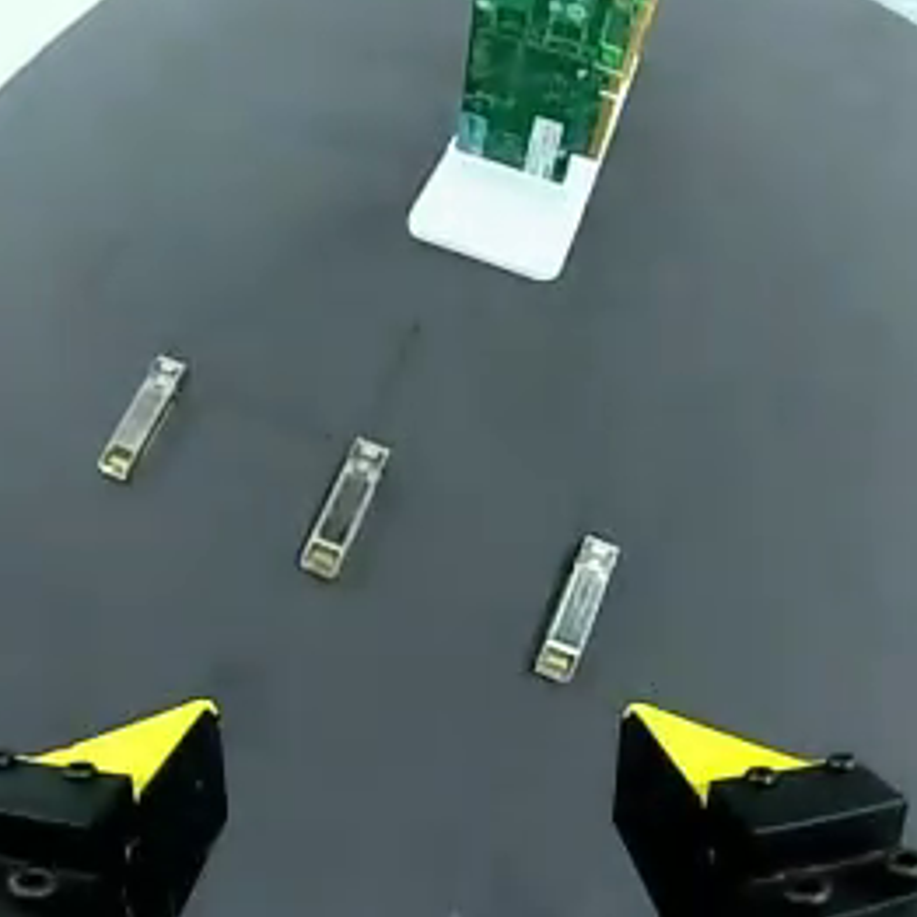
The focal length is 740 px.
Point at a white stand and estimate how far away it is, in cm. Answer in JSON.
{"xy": [484, 211], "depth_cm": 36.6}
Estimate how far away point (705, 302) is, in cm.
35.9
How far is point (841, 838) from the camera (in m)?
0.06
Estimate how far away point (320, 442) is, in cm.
30.7
